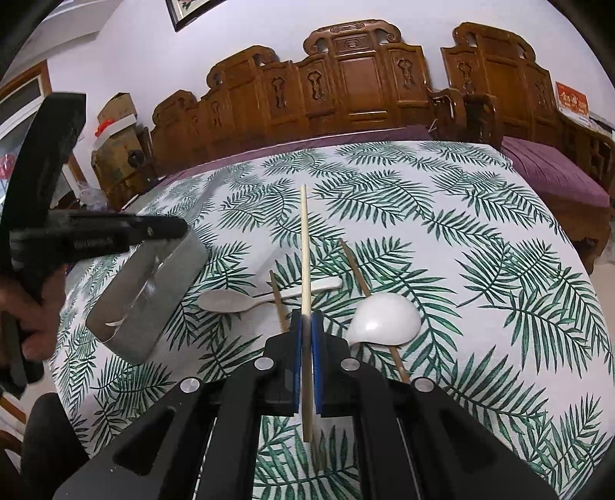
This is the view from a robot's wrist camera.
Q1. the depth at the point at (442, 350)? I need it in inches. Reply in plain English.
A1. Close to 6.1 in.

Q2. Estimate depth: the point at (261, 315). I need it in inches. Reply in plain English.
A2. About 9.1 in from the camera.

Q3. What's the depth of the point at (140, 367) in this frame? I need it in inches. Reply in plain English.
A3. Its depth is about 8.3 in.

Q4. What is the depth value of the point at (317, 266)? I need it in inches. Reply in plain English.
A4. Roughly 10.4 in.

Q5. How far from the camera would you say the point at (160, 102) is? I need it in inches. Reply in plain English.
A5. I'd say 53.3 in.

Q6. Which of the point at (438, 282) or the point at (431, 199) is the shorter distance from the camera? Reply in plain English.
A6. It's the point at (438, 282).

